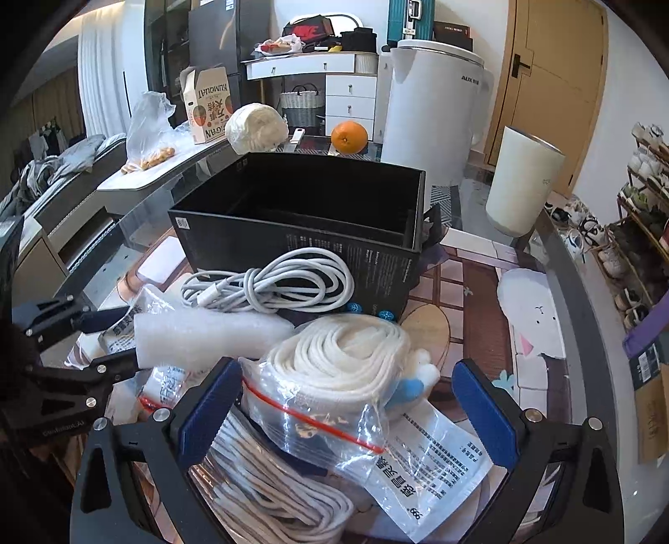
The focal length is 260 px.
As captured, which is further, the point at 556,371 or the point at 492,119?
the point at 492,119

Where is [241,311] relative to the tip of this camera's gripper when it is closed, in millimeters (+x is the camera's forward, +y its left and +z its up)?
(19, 66, 23)

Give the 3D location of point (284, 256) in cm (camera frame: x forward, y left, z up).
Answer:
(14.1, 3.5, 1.9)

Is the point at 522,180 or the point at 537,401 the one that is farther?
the point at 522,180

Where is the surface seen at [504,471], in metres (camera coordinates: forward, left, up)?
(0.109, -0.100, -0.115)

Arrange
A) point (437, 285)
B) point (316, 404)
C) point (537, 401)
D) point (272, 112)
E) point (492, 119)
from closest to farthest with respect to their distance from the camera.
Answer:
point (316, 404) → point (537, 401) → point (437, 285) → point (272, 112) → point (492, 119)

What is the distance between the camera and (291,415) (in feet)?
0.304

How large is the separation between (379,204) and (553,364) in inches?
8.56

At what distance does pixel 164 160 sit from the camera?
0.719 meters

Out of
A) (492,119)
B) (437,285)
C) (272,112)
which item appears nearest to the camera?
(437,285)

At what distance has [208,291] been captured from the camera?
0.143 metres

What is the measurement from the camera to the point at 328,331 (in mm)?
130

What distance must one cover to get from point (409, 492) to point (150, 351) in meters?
0.142

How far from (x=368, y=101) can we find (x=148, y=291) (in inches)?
68.07

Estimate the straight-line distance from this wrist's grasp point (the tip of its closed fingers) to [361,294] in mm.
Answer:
47

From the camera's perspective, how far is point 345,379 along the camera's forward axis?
102mm

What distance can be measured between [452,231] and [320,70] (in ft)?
5.556

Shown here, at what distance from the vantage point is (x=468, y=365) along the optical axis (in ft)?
0.316

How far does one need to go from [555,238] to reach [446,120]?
24.2cm

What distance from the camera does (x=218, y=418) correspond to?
0.258 ft

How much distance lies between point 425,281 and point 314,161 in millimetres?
149

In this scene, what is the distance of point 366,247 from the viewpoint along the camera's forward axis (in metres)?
0.133

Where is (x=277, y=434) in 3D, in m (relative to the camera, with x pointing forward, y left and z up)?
(0.095, 0.030, -0.062)

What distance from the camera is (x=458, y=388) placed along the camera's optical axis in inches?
3.91

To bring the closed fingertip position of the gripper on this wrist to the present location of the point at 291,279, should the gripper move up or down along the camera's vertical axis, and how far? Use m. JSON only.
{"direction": "up", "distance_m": 0.043}

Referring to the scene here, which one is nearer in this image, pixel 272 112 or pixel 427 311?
pixel 427 311

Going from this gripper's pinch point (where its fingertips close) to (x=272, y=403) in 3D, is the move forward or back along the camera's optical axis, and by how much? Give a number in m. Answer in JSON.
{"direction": "back", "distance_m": 0.034}
